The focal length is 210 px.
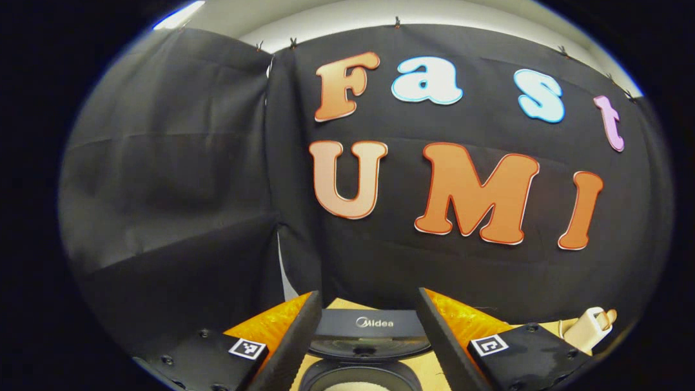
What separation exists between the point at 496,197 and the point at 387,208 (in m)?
0.346

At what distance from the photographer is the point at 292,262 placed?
3.344 feet

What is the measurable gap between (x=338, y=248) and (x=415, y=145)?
1.743ft

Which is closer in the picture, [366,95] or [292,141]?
[366,95]

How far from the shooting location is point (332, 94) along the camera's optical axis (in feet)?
2.445

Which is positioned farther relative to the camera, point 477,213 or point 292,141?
point 292,141

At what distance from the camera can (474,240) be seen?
0.504 metres

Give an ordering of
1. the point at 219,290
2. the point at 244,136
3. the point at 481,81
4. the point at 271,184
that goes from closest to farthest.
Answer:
the point at 481,81 → the point at 219,290 → the point at 244,136 → the point at 271,184

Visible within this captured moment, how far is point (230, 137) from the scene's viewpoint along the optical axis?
2.374 ft

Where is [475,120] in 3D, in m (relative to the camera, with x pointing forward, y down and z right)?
(0.475, -0.252, 0.361)

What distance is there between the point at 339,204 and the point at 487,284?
2.049ft

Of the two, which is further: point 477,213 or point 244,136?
point 244,136

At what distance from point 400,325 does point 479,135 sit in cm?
56.4

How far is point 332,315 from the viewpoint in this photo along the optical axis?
0.172 m

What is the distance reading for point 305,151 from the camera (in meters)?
0.872

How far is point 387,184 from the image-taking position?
0.650 m

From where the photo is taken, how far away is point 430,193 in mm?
566

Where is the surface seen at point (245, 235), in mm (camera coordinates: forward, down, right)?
(797, 189, -441)

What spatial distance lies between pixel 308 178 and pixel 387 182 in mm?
394

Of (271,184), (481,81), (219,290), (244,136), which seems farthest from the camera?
(271,184)

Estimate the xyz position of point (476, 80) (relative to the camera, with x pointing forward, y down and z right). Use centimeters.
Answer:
(45.1, -41.6, 38.6)

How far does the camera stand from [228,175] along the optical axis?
2.376 ft

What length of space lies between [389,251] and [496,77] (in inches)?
30.00
